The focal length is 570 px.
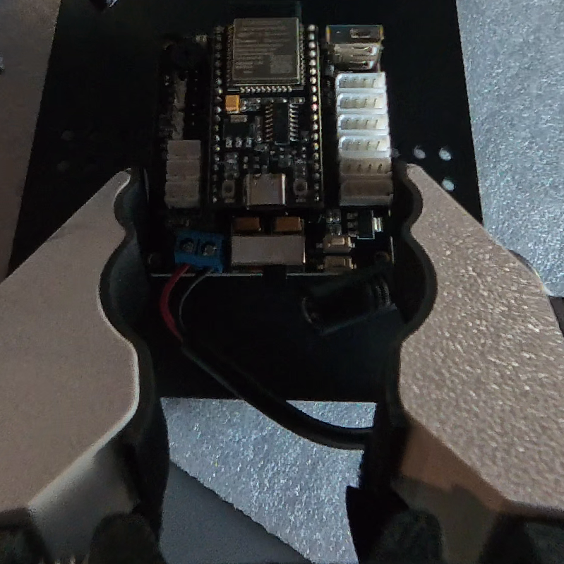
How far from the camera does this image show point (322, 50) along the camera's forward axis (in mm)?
144

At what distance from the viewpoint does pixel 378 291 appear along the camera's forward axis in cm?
12.6

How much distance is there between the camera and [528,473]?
69mm

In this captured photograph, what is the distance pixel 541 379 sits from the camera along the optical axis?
0.260 feet

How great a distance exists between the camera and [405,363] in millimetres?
81
